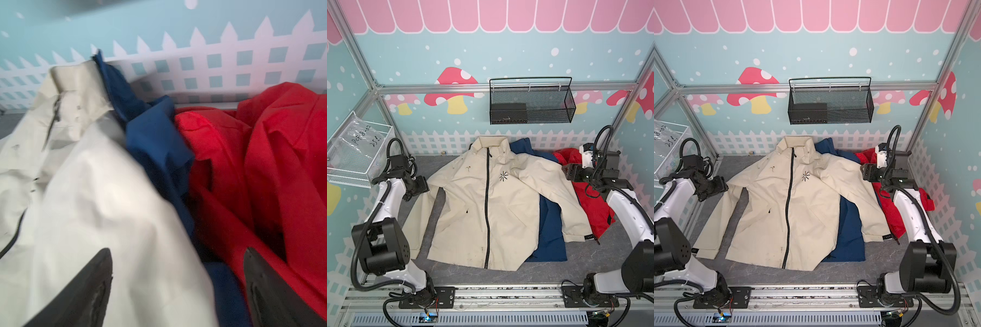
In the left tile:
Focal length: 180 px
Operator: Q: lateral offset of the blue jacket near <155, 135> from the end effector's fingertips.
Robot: left by 2.4 centimetres
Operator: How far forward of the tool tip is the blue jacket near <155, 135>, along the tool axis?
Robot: 11.0 centimetres
